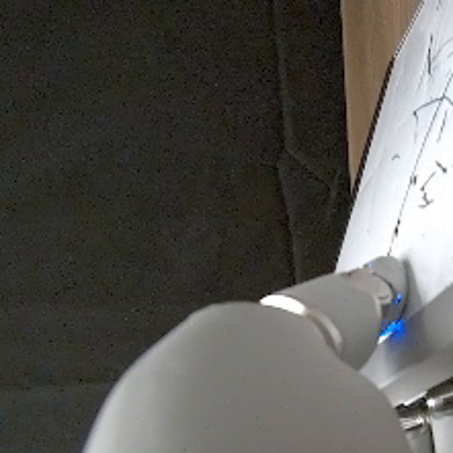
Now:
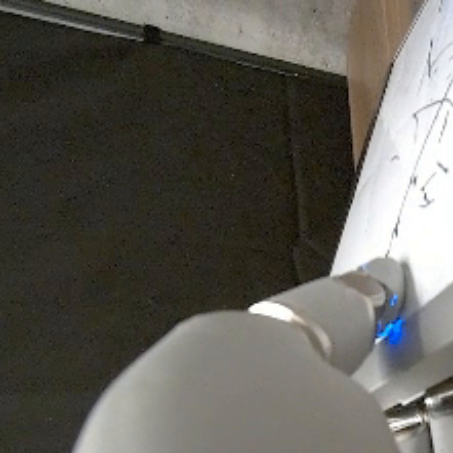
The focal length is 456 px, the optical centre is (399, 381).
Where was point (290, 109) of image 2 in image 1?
[279, 2]
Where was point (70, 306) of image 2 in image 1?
[48, 216]
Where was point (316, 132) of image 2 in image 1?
[308, 30]
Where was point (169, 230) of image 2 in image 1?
[148, 137]
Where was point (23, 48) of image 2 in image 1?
out of view
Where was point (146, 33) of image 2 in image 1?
out of view
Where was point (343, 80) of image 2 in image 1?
out of view
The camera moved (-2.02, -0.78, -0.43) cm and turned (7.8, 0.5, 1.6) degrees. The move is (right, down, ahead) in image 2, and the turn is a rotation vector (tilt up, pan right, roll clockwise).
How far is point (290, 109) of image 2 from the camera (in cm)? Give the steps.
Same point in image 1: (279, 2)
Lens distortion: small, but non-square pixels can throw off triangulation
Depth by eye: about 80.3 cm
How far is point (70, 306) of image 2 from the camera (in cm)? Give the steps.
Same point in image 1: (48, 216)
Lens distortion: small, but non-square pixels can throw off triangulation
Depth by eye: about 54.0 cm
